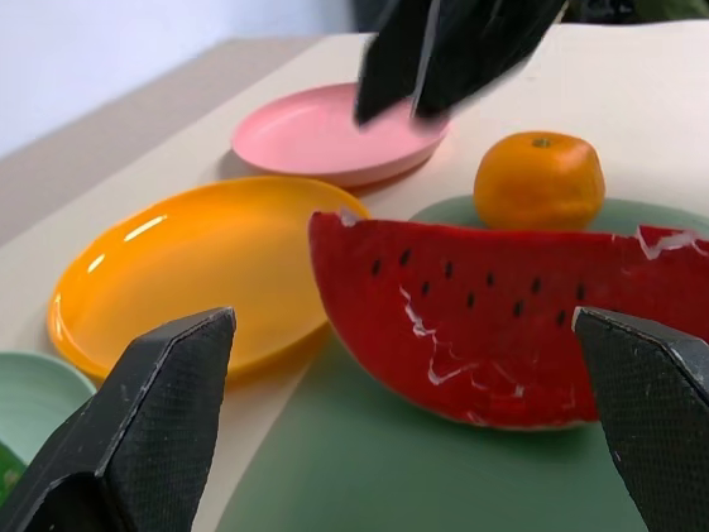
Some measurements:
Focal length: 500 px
Query: If you stretched a string from the point at x=183, y=166 straight to the point at x=379, y=422, how long would it be, in inches? Just the number.
Result: 14.4
Query: What's the camera's distance to the point at x=183, y=166, in inches? Just the number.
Result: 19.2
Query: Of the point at x=411, y=290 and the point at x=190, y=417, which is a longer way from the camera?
Result: point at x=411, y=290
Query: Estimate the distance that separates the point at x=210, y=426 and the point at x=190, y=417. Give it in inches. Just the number.
Result: 0.4
Query: Quick one: the point at x=539, y=259 nearer the lens than the point at x=210, y=426?
Result: No
Query: What's the 3D distance the point at x=78, y=191 to the point at x=411, y=290, in inches? Just the number.
Result: 16.3
